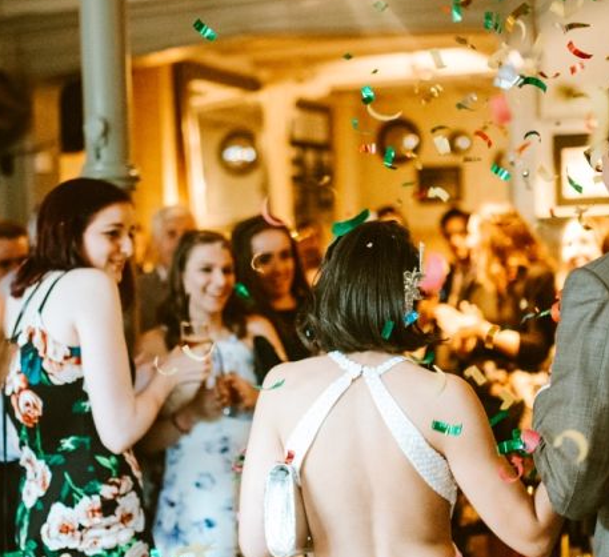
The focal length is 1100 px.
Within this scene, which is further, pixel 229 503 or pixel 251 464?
pixel 229 503

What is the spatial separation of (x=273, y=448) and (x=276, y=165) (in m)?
10.6

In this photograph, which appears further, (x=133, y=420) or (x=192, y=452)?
(x=192, y=452)

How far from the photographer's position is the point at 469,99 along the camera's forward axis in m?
2.85

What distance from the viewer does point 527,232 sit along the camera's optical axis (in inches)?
185

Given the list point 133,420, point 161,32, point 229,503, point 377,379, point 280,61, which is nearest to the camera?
point 377,379

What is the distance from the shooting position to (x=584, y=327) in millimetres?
1770

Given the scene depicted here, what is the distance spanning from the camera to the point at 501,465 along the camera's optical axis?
1.90m

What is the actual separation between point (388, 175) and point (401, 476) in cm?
1292

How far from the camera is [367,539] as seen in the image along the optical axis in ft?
6.32

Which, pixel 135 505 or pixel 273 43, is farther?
pixel 273 43

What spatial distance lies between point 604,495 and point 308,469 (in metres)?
0.50

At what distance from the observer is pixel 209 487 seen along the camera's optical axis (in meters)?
3.09

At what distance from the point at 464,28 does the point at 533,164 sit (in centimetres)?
138

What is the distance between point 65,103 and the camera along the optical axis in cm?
953

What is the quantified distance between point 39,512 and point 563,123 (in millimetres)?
5327

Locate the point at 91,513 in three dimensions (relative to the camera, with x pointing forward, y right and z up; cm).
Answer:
(264, -51, -56)

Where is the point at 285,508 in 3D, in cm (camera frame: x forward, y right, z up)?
(186, -3, -39)

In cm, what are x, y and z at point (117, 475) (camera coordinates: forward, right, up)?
(268, -45, -48)

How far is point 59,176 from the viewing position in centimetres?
959

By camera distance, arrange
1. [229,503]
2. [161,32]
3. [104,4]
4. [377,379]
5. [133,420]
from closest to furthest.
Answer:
1. [377,379]
2. [133,420]
3. [229,503]
4. [104,4]
5. [161,32]

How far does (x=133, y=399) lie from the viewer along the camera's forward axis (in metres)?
2.64

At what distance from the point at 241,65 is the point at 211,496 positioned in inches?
372
